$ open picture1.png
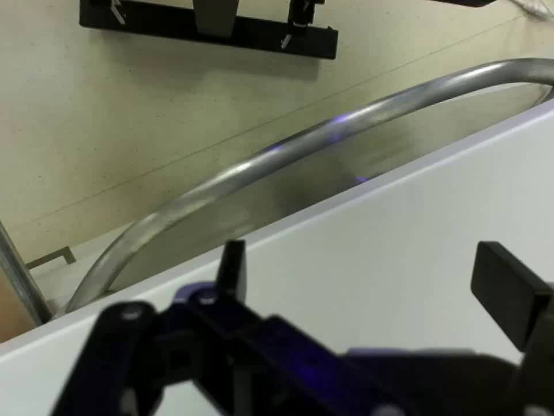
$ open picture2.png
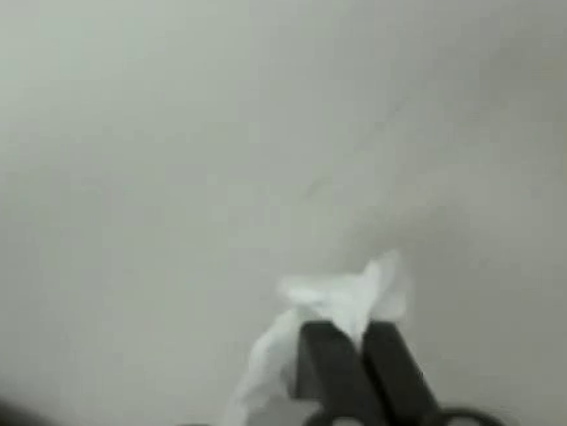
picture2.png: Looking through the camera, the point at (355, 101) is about 0.221 m away.
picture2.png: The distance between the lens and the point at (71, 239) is 0.243 m.
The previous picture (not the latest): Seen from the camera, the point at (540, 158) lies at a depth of 0.343 m.
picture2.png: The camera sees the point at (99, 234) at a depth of 0.242 m.
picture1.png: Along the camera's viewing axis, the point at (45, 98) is 1.211 m out.
